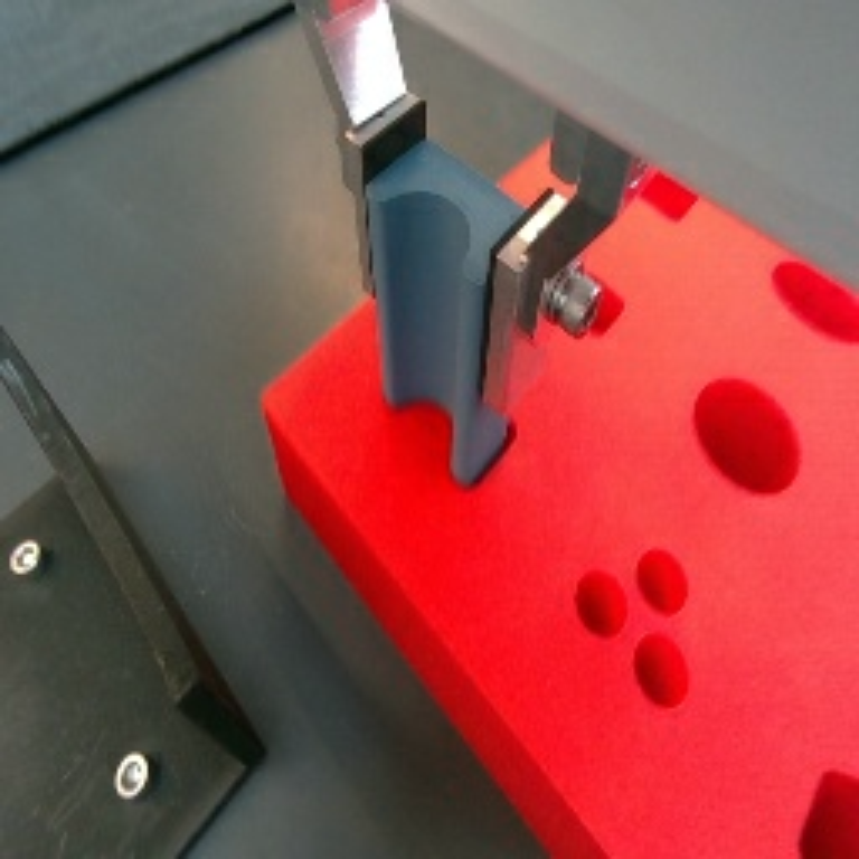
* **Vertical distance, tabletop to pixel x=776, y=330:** 4.7 centimetres
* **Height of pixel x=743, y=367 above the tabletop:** 4.7 centimetres
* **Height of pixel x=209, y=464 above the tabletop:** 0.0 centimetres
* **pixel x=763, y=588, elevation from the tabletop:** 4.7 centimetres
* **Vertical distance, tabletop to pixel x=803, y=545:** 4.7 centimetres
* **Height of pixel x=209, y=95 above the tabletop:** 0.0 centimetres
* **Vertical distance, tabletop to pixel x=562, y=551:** 4.8 centimetres
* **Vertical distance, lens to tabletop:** 18.9 centimetres
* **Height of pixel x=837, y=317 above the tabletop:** 3.9 centimetres
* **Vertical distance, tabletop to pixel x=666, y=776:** 4.8 centimetres
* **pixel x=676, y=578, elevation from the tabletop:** 4.5 centimetres
